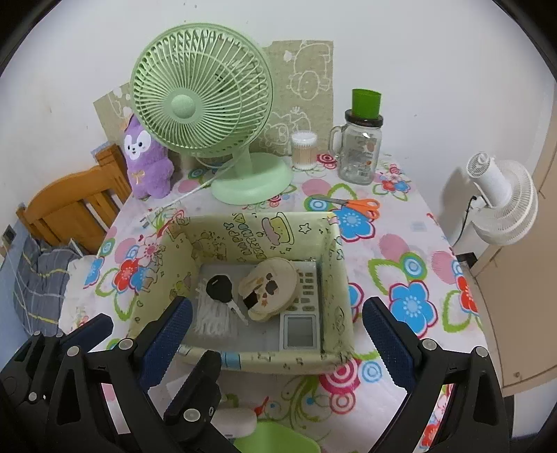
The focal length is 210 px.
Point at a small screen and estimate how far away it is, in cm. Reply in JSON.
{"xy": [301, 329], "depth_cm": 21.7}
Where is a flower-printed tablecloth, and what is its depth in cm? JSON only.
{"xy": [400, 251], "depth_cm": 29.7}
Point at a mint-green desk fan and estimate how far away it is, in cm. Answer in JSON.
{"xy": [202, 105], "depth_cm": 21.4}
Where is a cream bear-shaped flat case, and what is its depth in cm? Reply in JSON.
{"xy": [270, 288], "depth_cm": 24.6}
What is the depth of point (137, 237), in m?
0.377
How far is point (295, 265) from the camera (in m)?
0.271
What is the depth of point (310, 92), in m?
0.389
